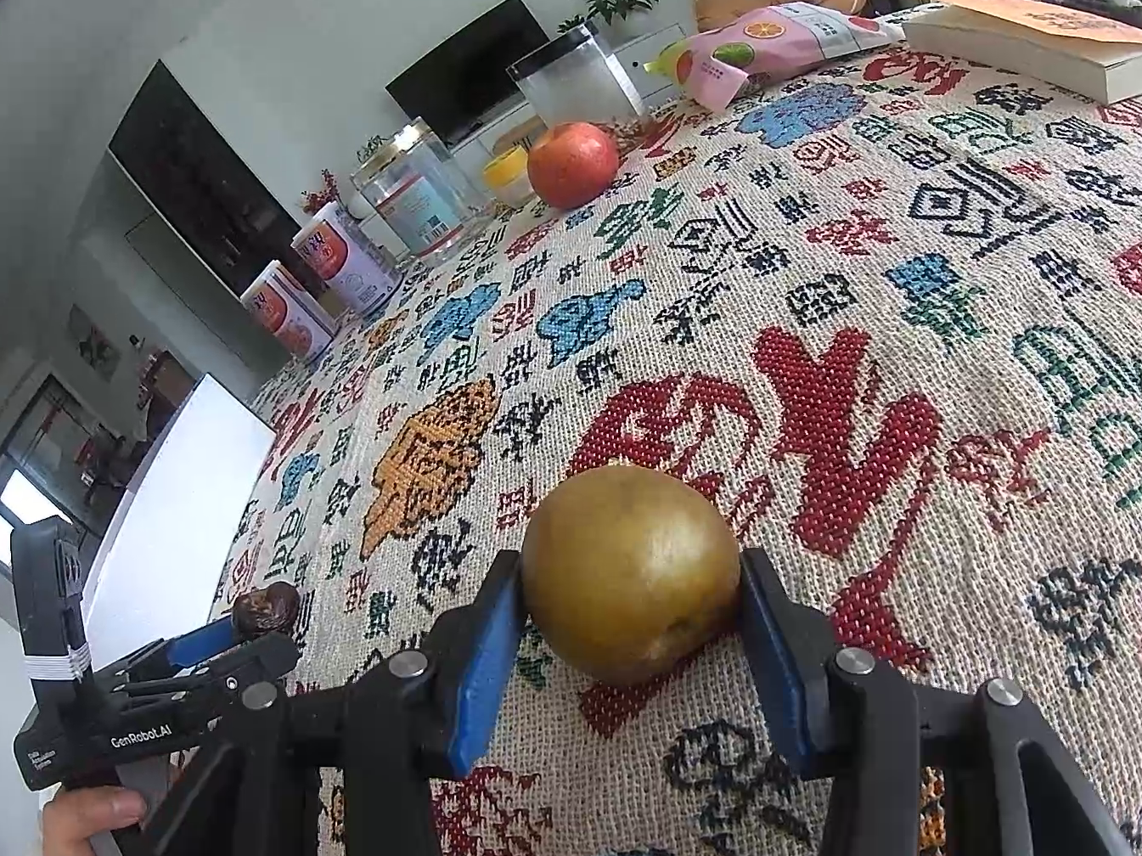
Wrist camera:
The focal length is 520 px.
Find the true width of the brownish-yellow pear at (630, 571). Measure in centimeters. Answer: 4.6 cm.
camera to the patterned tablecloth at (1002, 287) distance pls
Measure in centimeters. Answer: 12.9 cm.
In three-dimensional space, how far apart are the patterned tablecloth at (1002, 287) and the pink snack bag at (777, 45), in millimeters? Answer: 311 mm.
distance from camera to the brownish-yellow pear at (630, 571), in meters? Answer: 0.099 m.
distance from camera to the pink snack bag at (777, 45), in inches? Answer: 12.3 in.
